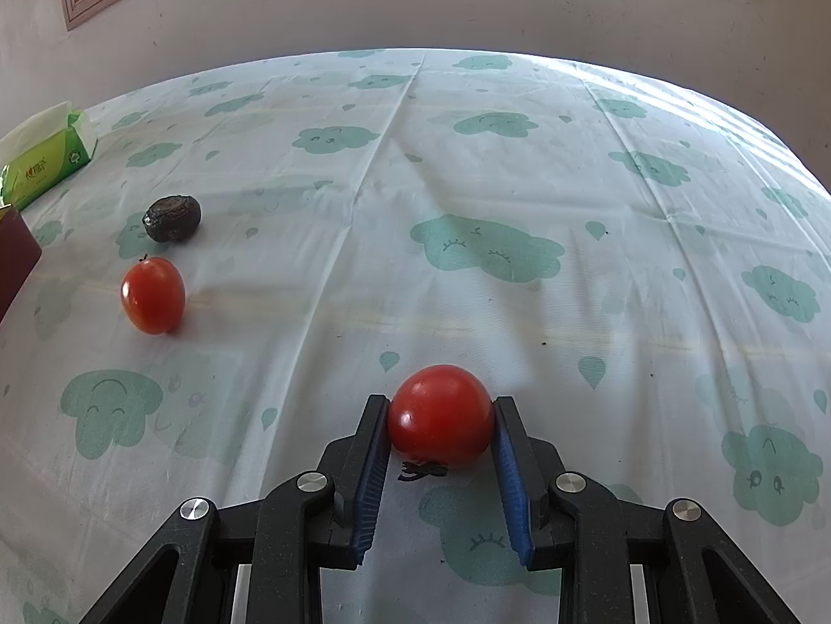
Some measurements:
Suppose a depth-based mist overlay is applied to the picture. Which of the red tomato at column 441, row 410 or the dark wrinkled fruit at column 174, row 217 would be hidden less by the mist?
the red tomato

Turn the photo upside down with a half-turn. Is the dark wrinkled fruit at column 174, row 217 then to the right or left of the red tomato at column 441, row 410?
right

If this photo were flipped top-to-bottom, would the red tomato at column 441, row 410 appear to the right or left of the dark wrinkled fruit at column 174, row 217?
right

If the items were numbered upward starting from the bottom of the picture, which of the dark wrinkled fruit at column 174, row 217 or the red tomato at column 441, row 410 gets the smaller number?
the red tomato

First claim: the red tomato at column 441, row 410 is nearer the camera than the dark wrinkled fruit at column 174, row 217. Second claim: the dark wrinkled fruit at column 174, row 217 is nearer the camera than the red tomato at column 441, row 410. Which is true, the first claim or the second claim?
the first claim

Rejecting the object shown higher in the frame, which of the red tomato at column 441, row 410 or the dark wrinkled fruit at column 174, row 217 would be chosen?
the red tomato

